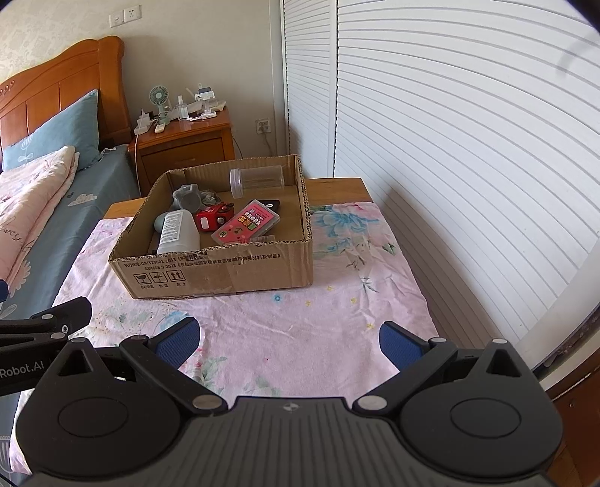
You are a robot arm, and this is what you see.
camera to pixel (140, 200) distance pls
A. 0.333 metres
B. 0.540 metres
B
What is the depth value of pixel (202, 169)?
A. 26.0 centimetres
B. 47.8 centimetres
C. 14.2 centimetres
B
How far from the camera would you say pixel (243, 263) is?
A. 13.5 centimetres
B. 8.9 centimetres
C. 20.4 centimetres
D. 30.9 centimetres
D
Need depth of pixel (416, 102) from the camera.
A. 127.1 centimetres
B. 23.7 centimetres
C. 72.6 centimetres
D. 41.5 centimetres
D
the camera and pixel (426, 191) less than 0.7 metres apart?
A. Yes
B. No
A
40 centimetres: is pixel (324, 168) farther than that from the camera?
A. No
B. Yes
B
